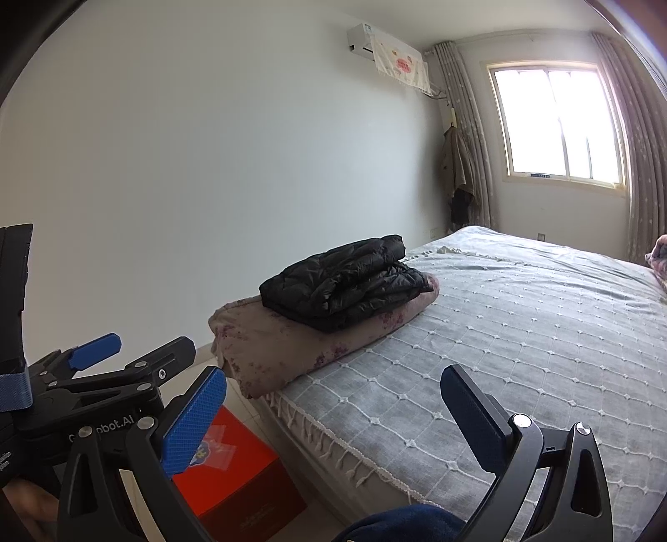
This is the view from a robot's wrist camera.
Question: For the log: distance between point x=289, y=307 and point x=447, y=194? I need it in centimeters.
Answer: 218.0

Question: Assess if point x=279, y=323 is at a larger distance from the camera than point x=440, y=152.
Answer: Nope

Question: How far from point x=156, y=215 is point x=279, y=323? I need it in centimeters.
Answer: 91.2

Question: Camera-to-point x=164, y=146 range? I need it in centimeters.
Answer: 85.6

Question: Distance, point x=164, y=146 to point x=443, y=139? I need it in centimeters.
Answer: 253.2

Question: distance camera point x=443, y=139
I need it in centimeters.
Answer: 218.7

